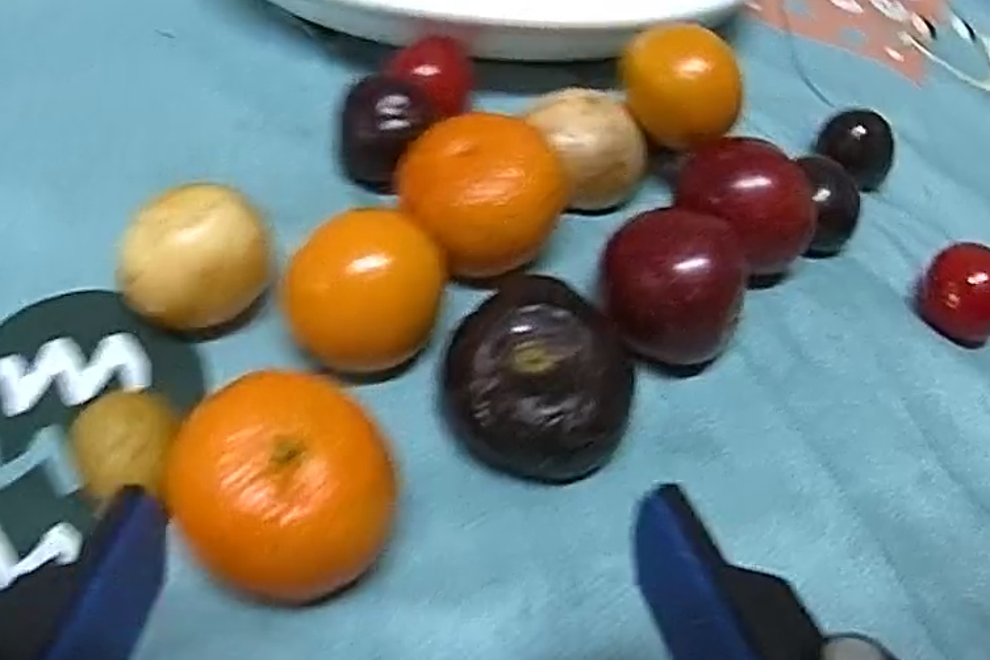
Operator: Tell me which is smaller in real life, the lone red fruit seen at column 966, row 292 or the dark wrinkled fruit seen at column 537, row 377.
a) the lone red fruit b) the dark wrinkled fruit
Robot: a
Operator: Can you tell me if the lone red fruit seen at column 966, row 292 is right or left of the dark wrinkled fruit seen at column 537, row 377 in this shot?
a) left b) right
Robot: b
